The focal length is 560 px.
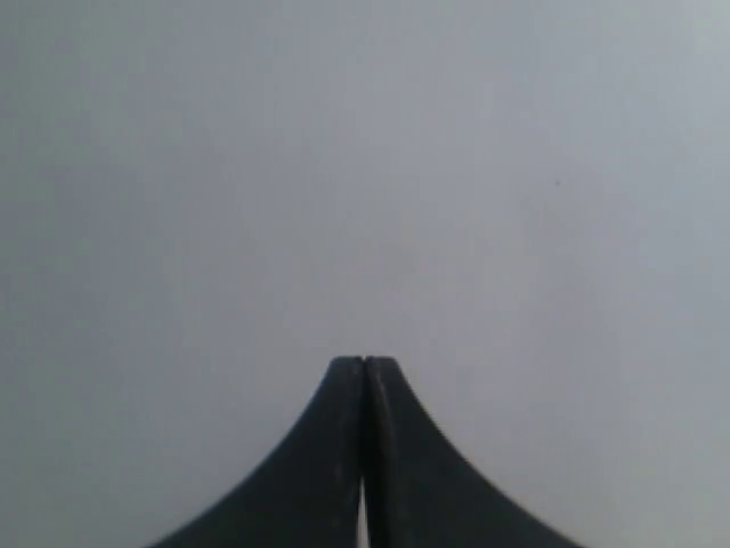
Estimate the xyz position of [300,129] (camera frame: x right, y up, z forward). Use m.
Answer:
(-0.050, 0.096, 0.451)

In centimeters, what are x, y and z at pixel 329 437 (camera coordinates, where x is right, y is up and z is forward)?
(-0.5, -2.8, 8.3)

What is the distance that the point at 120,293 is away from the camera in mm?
435

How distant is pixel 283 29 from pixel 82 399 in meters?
0.33

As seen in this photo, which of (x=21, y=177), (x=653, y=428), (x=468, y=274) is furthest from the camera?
(x=653, y=428)

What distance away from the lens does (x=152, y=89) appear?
0.43 m

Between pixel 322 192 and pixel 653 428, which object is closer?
pixel 322 192

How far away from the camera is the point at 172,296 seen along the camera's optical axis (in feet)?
1.45

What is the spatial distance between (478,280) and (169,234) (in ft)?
0.87

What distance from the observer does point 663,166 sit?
52.1cm

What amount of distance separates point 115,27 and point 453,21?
265mm

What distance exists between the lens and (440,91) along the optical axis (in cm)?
47.6

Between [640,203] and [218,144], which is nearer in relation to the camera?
[218,144]

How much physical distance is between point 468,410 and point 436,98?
0.28 m

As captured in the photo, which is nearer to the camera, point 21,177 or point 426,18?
point 21,177

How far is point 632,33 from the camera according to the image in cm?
50.4

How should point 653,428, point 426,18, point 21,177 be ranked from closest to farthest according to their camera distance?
point 21,177
point 426,18
point 653,428

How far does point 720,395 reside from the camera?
21.87 inches

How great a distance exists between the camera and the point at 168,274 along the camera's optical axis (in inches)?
17.29

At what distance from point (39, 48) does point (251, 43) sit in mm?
153

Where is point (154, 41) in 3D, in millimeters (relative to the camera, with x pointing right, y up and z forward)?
(-158, 157, 429)

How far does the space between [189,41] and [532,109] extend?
0.29 metres

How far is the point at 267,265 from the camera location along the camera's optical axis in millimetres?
457
